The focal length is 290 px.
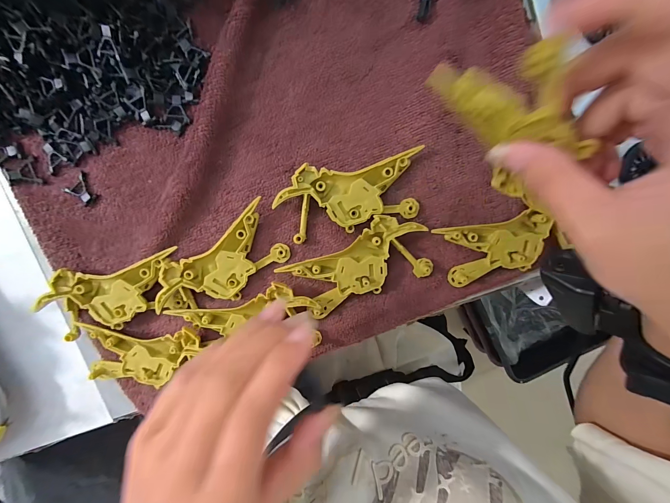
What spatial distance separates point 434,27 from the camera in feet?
0.641

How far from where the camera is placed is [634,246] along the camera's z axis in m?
0.109

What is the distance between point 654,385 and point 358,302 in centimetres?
16.2

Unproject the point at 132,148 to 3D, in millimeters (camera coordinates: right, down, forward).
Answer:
(-146, -74, 206)

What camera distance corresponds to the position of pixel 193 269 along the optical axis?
210mm

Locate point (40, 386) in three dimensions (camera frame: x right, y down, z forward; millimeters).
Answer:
(-236, 108, 229)

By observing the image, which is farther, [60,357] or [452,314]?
[452,314]

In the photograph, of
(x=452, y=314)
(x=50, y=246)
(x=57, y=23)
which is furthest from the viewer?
(x=452, y=314)

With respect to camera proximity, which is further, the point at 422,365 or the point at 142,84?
the point at 422,365

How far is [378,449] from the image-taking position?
0.753 feet

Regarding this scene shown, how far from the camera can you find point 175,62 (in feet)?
0.623

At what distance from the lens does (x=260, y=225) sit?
21.3 cm

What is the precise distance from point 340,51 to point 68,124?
0.639 feet

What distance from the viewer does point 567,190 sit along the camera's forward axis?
0.120 metres

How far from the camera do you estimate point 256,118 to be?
20.4 cm

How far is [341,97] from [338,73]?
16mm

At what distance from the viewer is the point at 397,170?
199mm

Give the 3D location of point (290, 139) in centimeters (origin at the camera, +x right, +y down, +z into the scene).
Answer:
(-3.2, -8.0, 20.4)

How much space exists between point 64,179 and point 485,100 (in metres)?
0.277

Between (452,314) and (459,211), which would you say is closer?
(459,211)

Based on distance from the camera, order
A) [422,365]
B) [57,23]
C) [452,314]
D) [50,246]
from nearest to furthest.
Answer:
[57,23] < [50,246] < [422,365] < [452,314]

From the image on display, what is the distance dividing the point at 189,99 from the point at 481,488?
0.310m

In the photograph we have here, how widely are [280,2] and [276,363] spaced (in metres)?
0.230
